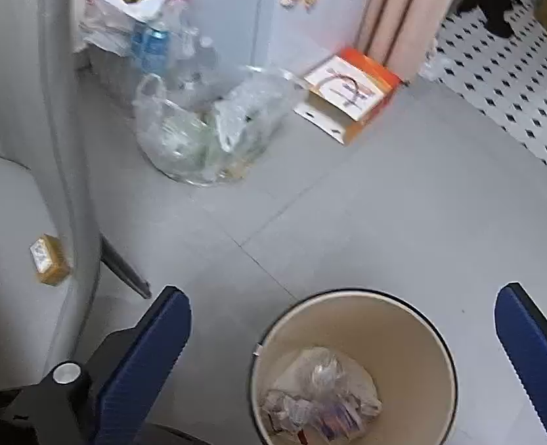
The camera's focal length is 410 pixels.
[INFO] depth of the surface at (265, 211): 99.3 centimetres
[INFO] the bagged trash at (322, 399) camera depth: 61.2 centimetres
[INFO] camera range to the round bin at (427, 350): 46.3 centimetres
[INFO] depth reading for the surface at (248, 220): 97.8 centimetres
